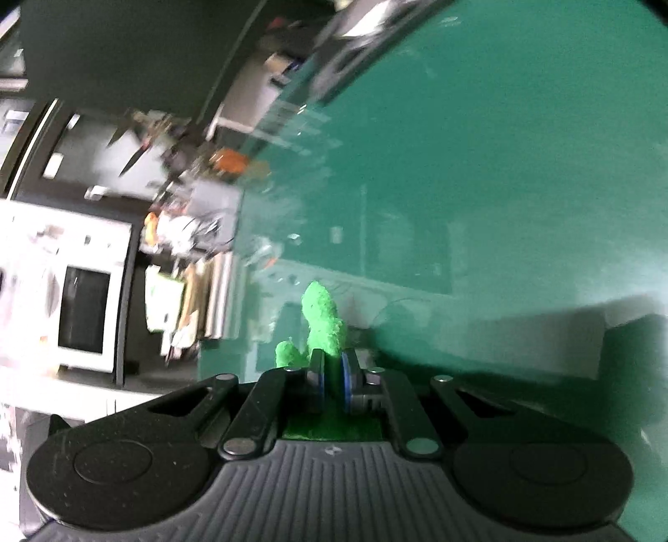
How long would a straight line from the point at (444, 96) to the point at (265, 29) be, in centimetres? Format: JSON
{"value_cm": 21.7}
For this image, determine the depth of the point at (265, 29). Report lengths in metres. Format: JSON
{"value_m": 0.241}
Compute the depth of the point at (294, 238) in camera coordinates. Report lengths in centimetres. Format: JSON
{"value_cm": 31.2}
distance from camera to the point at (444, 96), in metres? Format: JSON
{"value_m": 0.168}
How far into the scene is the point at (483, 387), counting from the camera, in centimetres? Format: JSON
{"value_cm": 12.5}
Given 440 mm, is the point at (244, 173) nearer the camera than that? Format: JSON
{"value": false}
